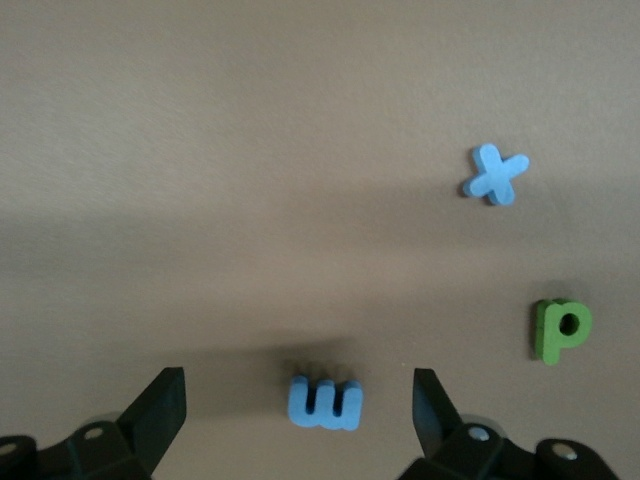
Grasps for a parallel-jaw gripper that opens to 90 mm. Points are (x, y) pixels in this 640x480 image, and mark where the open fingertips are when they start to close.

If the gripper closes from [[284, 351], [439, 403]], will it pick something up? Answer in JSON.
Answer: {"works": false, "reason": "slips"}

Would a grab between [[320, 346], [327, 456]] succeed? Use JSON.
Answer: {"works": false, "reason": "slips"}

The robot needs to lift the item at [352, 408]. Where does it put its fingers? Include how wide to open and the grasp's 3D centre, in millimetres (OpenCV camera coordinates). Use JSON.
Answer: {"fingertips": [[263, 395], [383, 410]], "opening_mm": 62, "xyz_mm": [0, 82, 199]}

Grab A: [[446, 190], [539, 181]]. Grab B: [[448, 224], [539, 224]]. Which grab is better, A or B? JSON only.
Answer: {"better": "A", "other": "misses"}

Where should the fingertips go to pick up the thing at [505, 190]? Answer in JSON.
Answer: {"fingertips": [[455, 147], [532, 190]]}

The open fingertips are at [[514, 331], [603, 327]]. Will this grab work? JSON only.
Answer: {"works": true}

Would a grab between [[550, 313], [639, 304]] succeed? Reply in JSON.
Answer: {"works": false, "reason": "finger_hits_object"}

